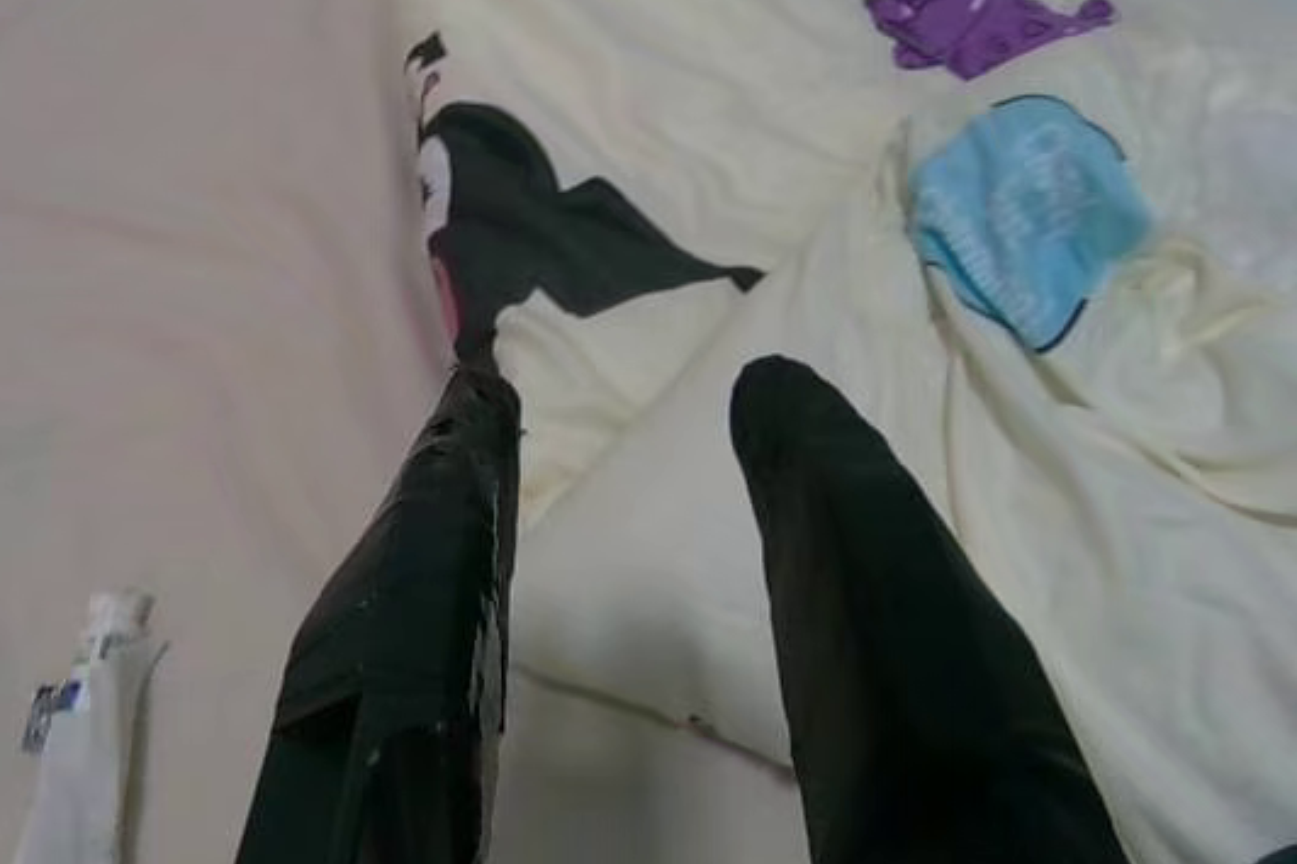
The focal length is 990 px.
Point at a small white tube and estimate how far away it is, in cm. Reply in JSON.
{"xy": [66, 855], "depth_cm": 20.8}
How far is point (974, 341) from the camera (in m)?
0.202
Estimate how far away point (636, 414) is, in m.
0.225
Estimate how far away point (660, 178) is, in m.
0.271
